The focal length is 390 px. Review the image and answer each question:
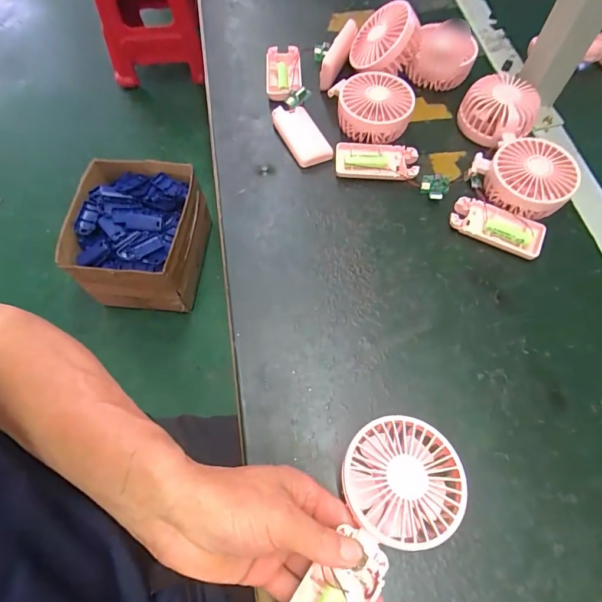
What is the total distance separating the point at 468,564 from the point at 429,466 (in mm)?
88

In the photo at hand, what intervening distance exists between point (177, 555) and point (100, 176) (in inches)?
41.94

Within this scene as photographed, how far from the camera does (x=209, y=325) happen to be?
1.134m

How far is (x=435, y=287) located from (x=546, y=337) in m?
0.115

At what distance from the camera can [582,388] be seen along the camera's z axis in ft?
1.170

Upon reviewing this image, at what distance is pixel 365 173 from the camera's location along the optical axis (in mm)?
452

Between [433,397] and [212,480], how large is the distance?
0.670 ft

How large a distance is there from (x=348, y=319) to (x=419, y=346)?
2.83 inches

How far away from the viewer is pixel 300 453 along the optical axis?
1.079ft

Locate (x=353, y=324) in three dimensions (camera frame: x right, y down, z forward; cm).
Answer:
(5.1, 2.3, 37.7)

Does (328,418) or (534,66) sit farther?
(534,66)

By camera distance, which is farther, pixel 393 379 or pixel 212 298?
pixel 212 298

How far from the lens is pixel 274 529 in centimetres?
23.9

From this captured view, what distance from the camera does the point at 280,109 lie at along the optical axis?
479 millimetres

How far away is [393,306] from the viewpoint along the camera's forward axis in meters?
0.388

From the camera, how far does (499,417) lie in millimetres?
343

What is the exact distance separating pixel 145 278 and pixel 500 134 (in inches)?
31.09

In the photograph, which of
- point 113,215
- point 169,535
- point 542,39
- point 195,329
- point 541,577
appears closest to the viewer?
point 169,535

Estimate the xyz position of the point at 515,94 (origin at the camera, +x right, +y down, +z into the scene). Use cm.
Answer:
(25.0, -24.1, 45.4)

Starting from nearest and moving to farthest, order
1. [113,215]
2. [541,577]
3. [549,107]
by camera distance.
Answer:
[541,577] < [549,107] < [113,215]

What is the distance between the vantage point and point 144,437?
0.896ft

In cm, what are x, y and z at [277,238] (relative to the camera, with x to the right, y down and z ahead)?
(-2.6, -6.8, 42.0)

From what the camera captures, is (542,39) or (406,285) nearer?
(406,285)
